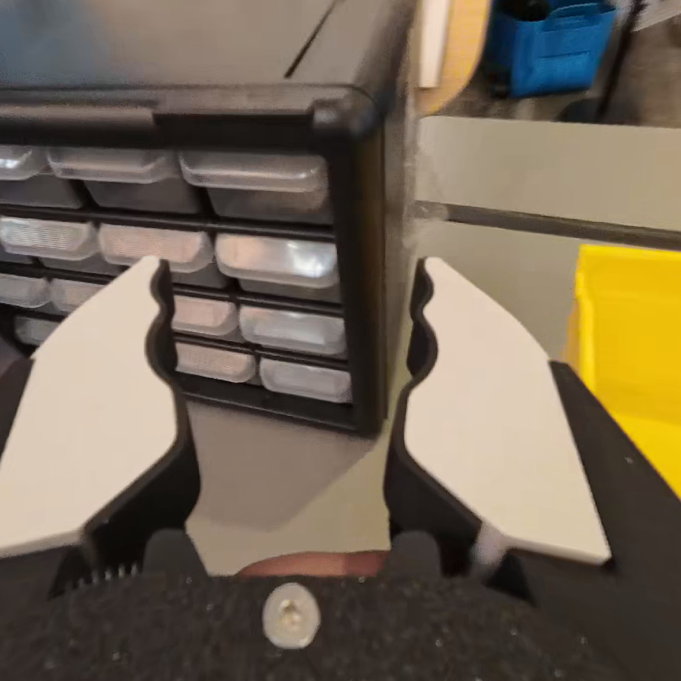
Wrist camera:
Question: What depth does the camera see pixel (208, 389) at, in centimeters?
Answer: Close to 30.4 cm.

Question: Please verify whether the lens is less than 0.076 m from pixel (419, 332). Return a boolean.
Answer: false

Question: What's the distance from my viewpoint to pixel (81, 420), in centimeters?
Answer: Roughly 7.4 cm.

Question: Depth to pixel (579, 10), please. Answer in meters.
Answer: Roughly 1.563 m.

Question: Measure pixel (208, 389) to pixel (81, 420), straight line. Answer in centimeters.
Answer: Close to 23.6 cm.

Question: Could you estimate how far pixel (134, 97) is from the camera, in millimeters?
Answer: I'd say 140 mm.

